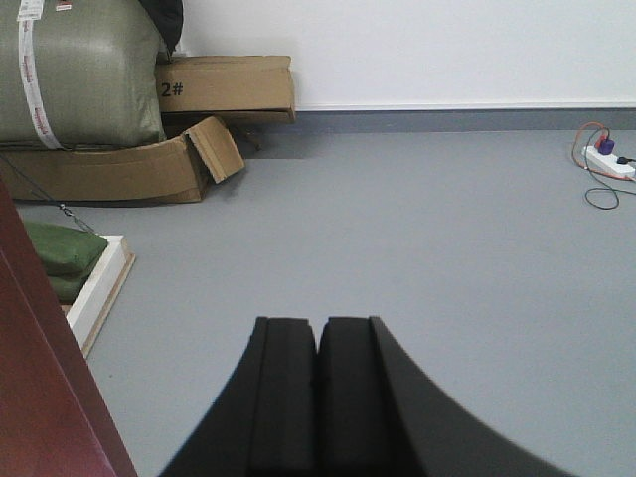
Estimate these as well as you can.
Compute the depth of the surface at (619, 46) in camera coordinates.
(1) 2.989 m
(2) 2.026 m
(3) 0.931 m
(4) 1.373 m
(2) 2.026 m
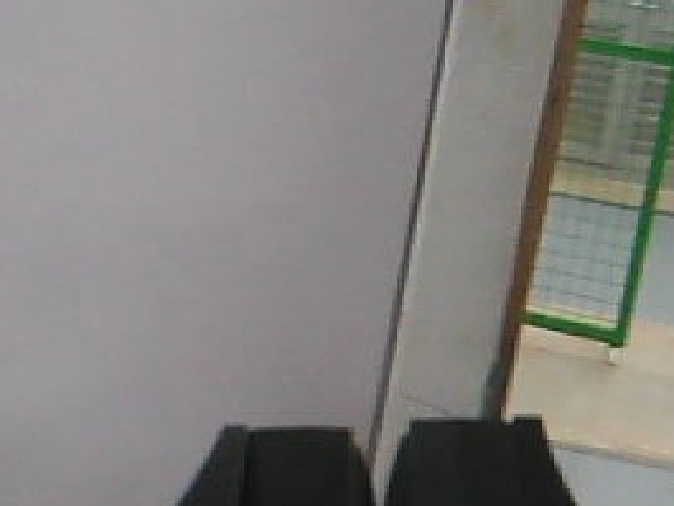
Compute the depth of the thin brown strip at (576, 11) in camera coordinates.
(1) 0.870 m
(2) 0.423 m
(2) 0.423 m
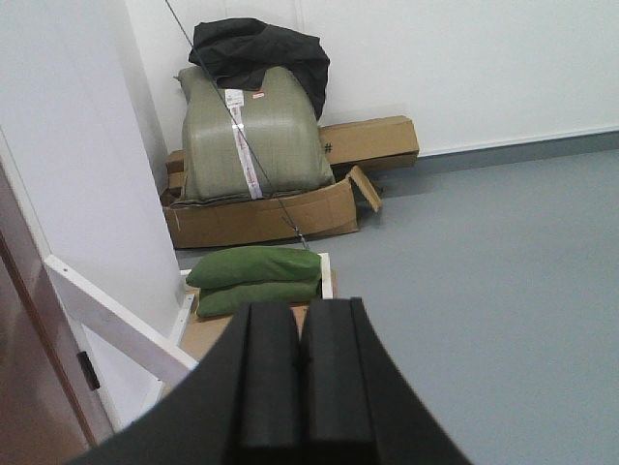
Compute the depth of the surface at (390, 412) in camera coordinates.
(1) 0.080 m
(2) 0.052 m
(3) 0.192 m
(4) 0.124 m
(1) 0.080 m
